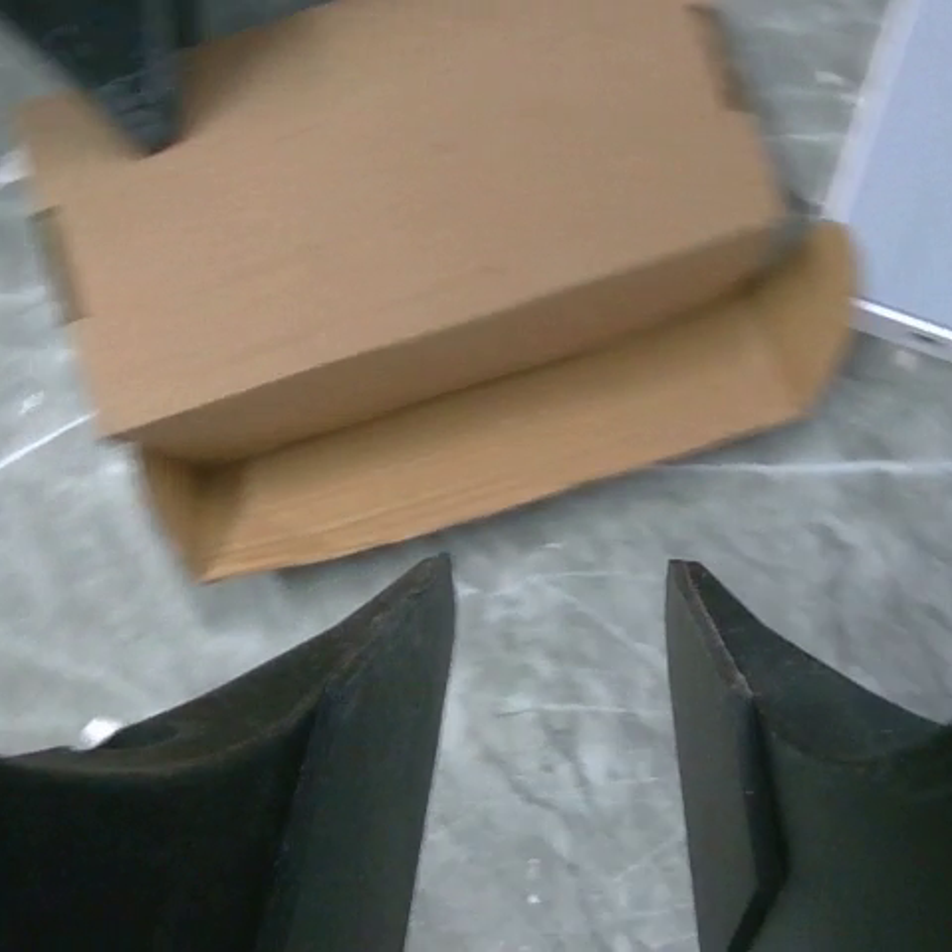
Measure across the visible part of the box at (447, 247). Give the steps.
Physical size ≈ 17.8 cm
Opposite edges: (82, 361), (762, 149)
Apparent size = √((762 - 82)² + (361 - 149)²) = 712 px
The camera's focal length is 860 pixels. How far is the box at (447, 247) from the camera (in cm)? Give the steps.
Distance from the camera = focal length · physical size / apparent size = 860 · 17.8 / 712 = 21.5 cm
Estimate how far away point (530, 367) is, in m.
0.258
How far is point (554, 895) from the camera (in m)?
0.262
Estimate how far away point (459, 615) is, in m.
0.265
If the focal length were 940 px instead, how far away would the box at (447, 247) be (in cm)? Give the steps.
Distance from the camera = focal length · physical size / apparent size = 940 · 17.8 / 712 = 23.5 cm
